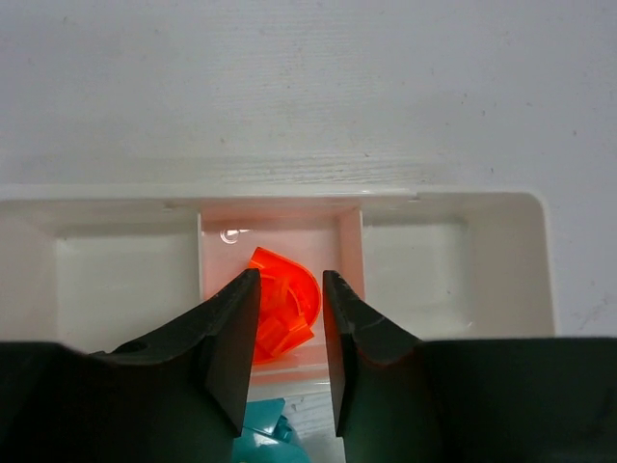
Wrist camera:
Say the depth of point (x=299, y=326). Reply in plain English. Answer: Approximately 20.8 centimetres.
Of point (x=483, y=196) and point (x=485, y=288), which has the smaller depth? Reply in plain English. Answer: Going with point (x=483, y=196).
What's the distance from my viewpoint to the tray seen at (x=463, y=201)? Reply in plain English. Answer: I'd say 21.9 centimetres.
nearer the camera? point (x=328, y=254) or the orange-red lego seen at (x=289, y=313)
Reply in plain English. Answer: The nearer one is the orange-red lego seen at (x=289, y=313).
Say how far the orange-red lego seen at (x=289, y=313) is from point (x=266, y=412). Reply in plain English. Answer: approx 5.2 centimetres
